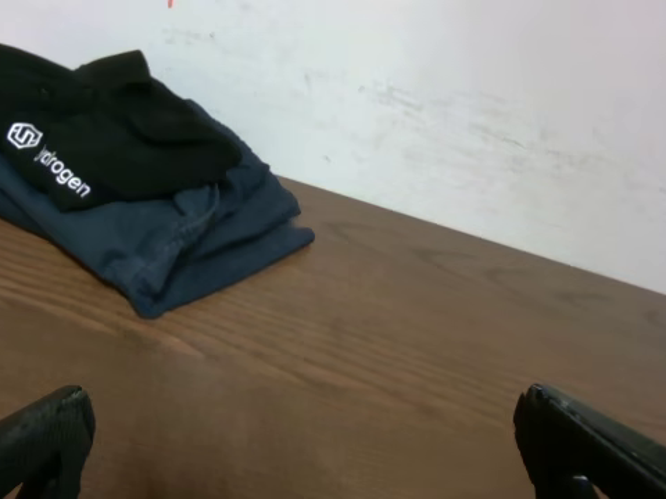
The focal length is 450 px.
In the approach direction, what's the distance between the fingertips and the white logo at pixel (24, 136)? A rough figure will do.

about 27 centimetres

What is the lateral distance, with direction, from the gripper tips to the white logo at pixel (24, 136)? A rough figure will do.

left 21 centimetres

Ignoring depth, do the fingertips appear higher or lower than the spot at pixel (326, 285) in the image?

lower

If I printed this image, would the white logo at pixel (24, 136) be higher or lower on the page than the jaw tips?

higher

